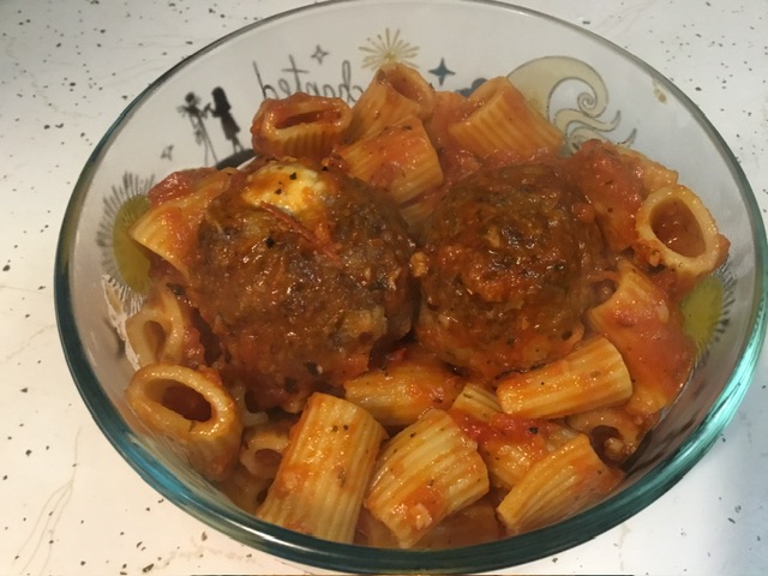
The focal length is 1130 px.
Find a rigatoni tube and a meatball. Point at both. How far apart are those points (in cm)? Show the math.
Rigatoni tube: pixel (324, 469), depth: about 24.7 cm
Meatball: pixel (301, 279), depth: about 24.9 cm
Gap across the image: about 4.2 cm
Depth gap = 24.9 - 24.7 = 0.2 cm
Straight-line distance = sqrt(gap across the image^2 + depth gap^2) = sqrt(4.2^2 + 0.2^2) = 4.2 cm
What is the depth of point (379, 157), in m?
0.29
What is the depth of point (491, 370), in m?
0.26
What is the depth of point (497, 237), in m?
0.25
